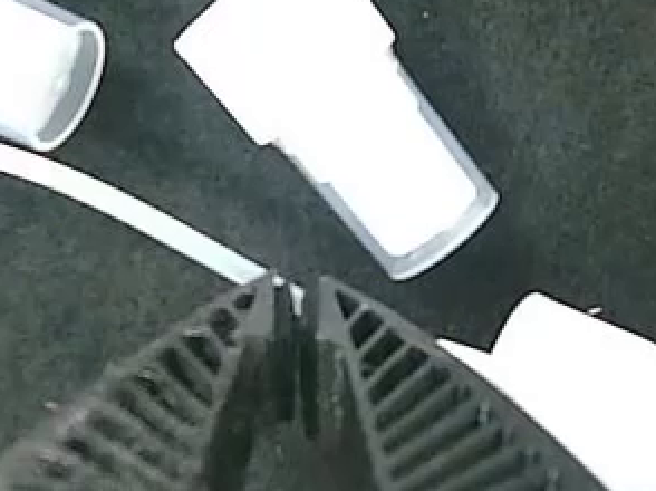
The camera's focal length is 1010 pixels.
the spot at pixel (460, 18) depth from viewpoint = 142 mm
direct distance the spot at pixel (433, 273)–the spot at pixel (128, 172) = 45 mm
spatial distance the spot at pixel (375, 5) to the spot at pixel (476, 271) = 40 mm
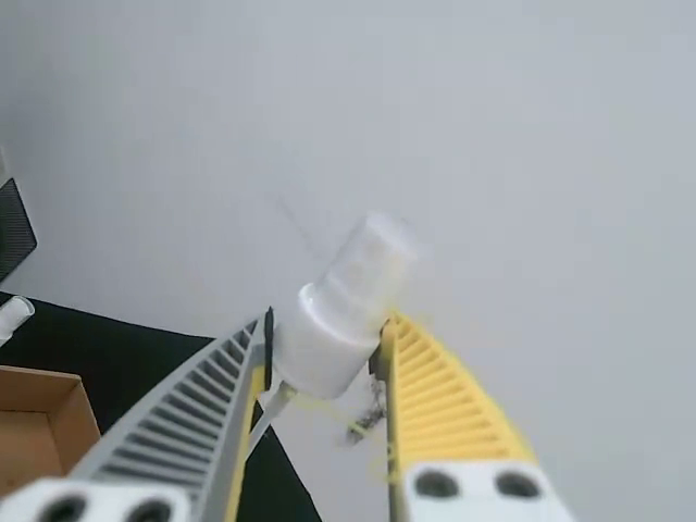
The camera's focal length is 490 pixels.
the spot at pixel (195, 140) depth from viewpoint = 690 mm
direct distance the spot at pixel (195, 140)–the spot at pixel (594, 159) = 496 mm
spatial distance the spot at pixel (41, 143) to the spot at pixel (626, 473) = 909 mm
